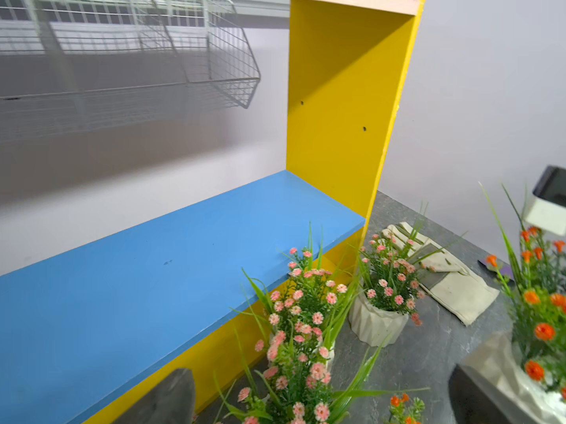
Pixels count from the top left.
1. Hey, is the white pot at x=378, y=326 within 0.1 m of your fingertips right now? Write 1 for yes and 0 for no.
0
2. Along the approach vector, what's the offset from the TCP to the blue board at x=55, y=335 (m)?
0.119 m.
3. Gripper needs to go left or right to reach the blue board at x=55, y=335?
Left.
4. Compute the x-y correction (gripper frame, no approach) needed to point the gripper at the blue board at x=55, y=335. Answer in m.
Left by 0.246 m; down by 0.105 m.
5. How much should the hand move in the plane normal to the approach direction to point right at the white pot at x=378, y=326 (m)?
Right by 0.091 m; down by 0.205 m.
